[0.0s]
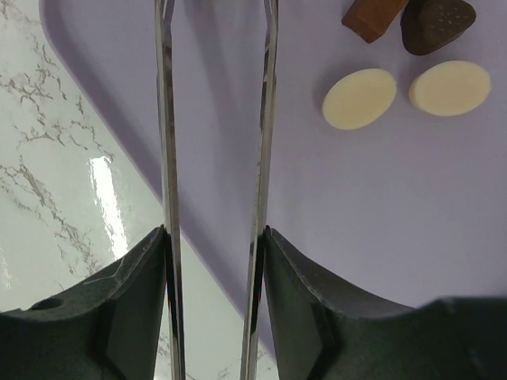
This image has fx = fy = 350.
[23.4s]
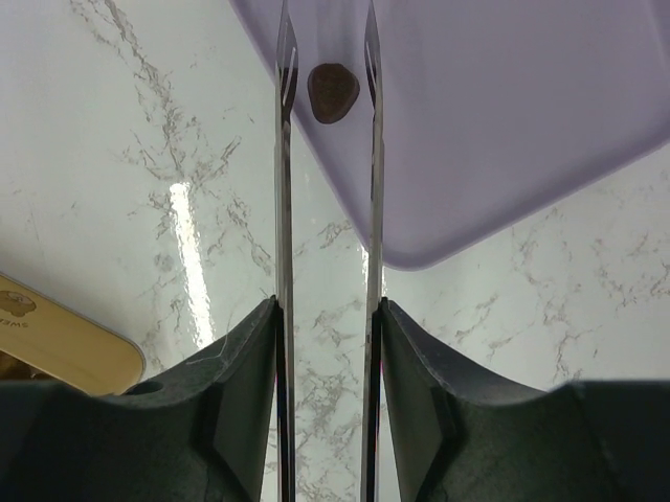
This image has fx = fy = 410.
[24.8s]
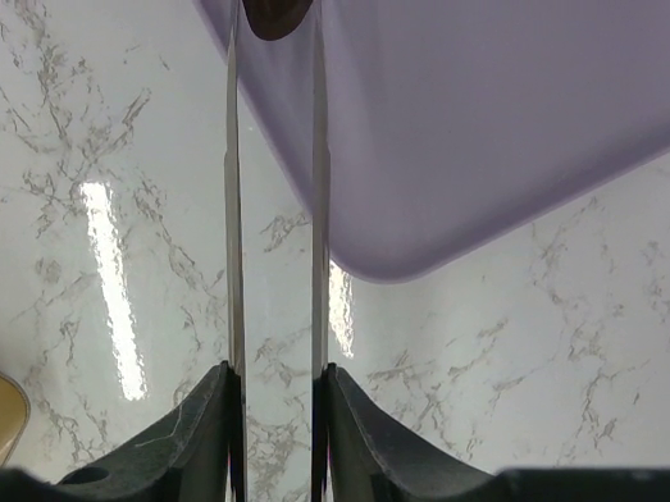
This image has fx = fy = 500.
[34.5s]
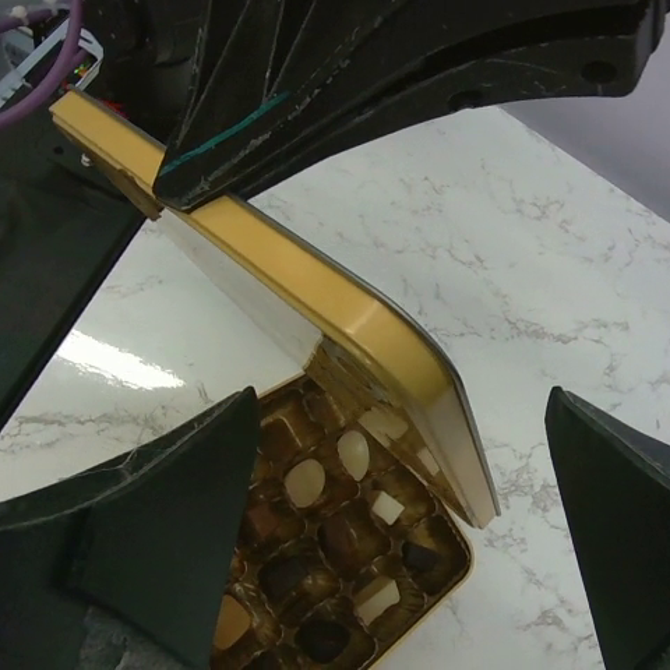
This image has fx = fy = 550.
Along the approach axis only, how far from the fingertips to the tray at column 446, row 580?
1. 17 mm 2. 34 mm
2

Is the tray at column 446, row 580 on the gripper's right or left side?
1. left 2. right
2

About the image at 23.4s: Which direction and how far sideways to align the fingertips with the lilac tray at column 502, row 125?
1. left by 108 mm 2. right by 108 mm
2

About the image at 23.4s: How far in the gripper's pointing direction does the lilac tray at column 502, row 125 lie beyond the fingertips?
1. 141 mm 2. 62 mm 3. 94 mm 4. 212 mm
1

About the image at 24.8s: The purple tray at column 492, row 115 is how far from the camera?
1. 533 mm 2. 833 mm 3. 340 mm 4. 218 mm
4

